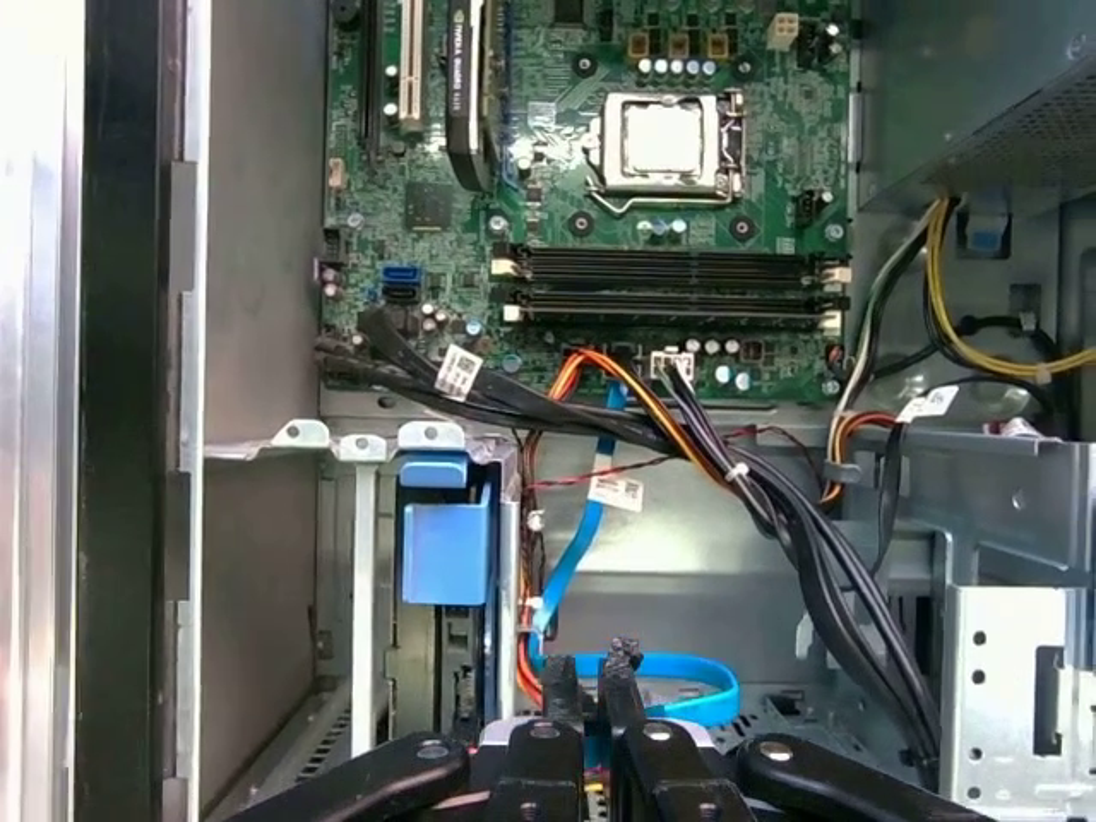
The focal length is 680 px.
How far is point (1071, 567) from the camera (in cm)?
17.7
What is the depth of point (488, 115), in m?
0.254
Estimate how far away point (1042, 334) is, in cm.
32.1
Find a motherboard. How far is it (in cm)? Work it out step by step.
Position in the image: (565, 175)
Endpoints: (326, 191), (846, 202)
Span in the image = sqrt((846 - 326)^2 + (202 - 191)^2) = 520 px
Actual span: about 24.2 cm
Depth = focal length * actual span / span in the image = 680 * 24.2 / 520 = 31.6 cm
